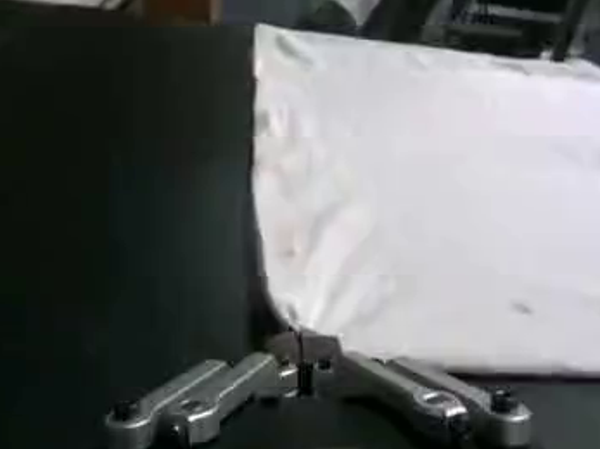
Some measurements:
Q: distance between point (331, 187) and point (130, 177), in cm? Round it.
Roughly 12 centimetres
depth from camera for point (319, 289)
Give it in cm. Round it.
Roughly 26 centimetres
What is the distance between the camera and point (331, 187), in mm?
Roughly 353 millimetres
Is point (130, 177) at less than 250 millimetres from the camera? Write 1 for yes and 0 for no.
0
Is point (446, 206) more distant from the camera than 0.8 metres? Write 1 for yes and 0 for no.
0
